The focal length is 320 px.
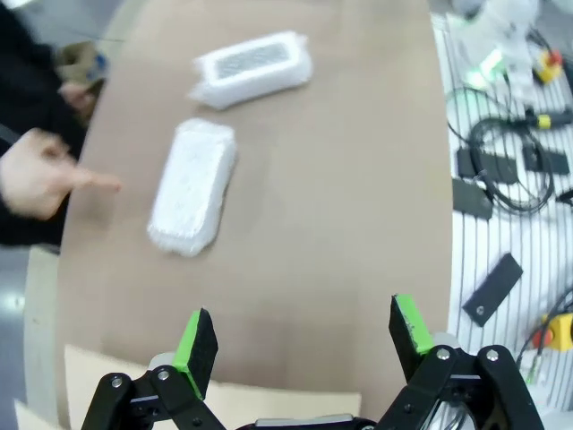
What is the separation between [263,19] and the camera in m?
0.512

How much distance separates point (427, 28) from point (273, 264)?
1.675ft

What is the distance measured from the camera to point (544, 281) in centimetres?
52.5

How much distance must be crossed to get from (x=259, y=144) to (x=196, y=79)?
16.9cm

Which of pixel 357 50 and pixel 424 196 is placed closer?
pixel 424 196

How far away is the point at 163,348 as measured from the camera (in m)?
0.404

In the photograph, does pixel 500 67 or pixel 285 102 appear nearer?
pixel 285 102

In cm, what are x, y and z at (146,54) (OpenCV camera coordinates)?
(-25.8, -30.5, 51.2)

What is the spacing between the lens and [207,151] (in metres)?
0.404

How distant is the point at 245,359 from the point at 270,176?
0.251 m

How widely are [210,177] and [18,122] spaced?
15.18 inches

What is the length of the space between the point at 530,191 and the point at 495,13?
38.9 cm

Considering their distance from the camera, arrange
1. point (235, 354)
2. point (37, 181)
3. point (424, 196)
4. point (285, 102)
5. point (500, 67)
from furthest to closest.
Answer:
point (500, 67)
point (285, 102)
point (424, 196)
point (235, 354)
point (37, 181)

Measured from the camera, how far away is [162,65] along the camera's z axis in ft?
1.646

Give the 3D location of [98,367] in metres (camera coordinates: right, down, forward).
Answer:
(-0.211, 0.169, 0.297)

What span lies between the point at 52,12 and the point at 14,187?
6.538 feet

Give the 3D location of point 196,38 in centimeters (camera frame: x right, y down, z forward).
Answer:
(-16.1, -32.7, 51.1)

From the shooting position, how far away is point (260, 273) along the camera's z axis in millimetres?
419

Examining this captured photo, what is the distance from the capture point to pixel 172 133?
46.9cm

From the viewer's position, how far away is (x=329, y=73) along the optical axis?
478 mm

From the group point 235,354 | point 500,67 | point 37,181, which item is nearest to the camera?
point 37,181

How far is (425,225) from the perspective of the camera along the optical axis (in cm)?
42.0

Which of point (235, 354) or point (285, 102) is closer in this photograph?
point (235, 354)
